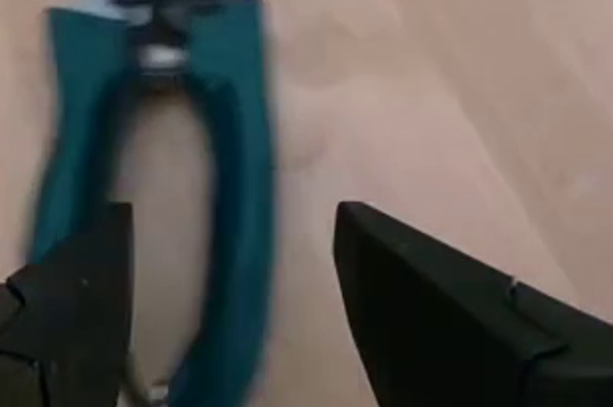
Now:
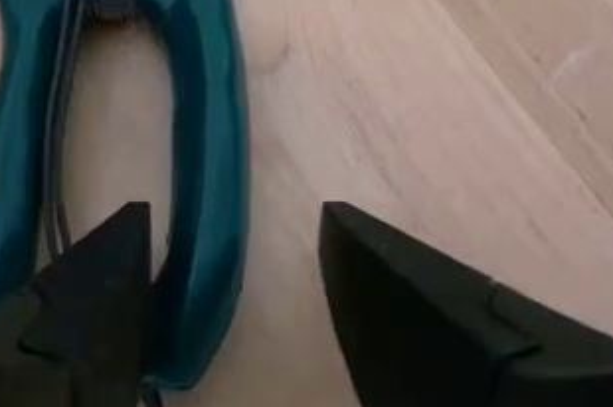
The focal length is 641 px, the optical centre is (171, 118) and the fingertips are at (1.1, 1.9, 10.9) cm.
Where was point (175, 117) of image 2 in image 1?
[213, 201]
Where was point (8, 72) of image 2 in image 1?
[59, 137]
